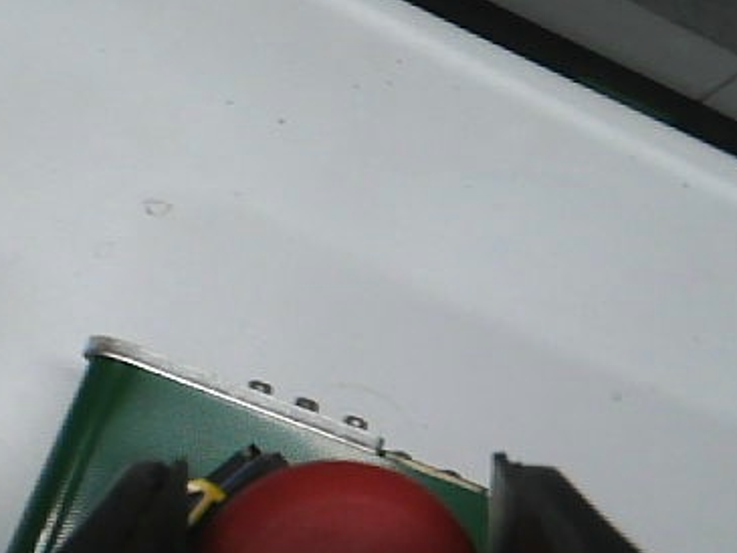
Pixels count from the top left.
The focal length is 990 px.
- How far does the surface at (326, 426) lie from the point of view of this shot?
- 0.257 m.
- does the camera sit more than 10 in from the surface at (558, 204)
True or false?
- True.
